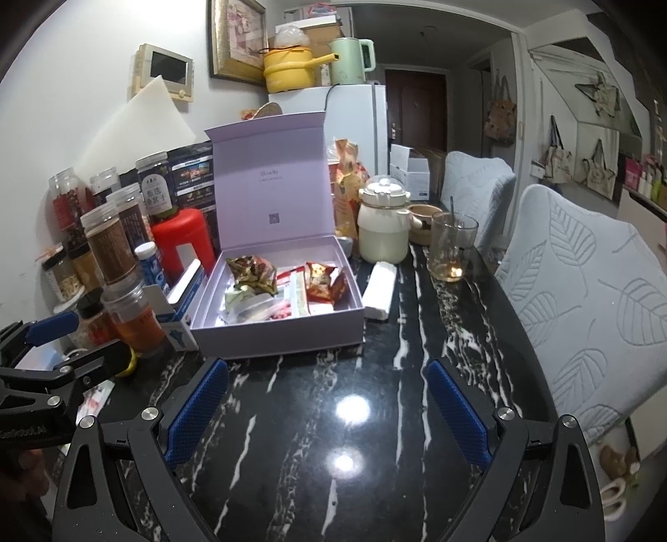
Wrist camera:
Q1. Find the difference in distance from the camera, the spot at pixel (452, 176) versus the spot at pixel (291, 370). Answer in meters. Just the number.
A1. 0.48

